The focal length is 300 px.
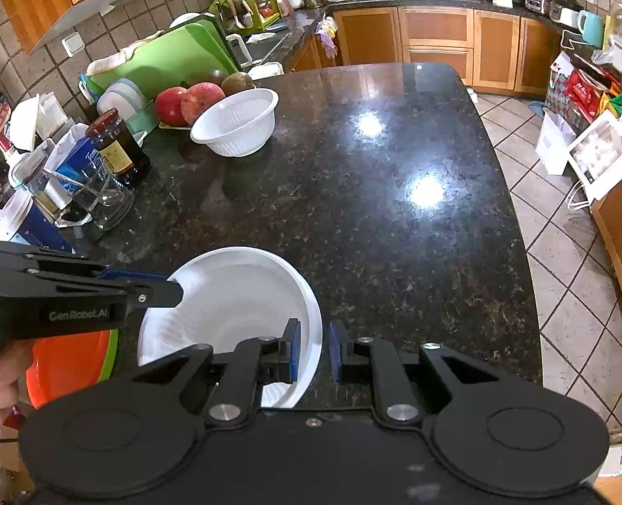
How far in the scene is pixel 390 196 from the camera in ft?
1.016

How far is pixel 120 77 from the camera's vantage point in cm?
57.3

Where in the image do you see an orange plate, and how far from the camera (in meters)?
(69,367), 0.265 meters

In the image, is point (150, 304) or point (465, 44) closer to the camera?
point (150, 304)

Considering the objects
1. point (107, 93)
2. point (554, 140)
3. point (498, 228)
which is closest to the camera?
point (498, 228)

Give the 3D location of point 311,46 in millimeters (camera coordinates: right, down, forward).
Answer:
(-4, -1206, 1474)

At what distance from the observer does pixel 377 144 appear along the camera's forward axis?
0.365 metres

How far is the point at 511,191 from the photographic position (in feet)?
4.946

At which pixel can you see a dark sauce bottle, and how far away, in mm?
(120, 146), 403 mm

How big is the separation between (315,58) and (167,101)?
1473 millimetres

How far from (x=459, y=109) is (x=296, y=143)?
0.252 m

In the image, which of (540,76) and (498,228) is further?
(540,76)

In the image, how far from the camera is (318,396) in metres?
0.213

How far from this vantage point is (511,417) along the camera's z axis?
4.6 cm

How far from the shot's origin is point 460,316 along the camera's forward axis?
0.730ft

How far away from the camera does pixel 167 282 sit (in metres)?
0.183

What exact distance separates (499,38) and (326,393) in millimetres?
2764

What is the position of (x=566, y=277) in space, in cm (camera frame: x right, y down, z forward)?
(128.9, 12.6, 112.2)

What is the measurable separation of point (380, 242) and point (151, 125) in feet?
1.962
